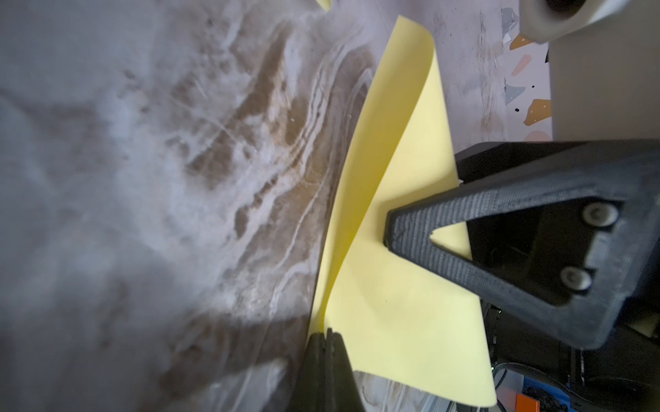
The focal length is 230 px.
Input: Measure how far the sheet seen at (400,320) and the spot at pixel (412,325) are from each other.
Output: 0.6 cm
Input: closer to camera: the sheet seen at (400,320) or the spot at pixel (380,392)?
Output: the sheet seen at (400,320)
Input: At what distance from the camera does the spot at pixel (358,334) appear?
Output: 10.1 cm
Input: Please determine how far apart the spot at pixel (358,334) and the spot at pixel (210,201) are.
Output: 7.9 cm
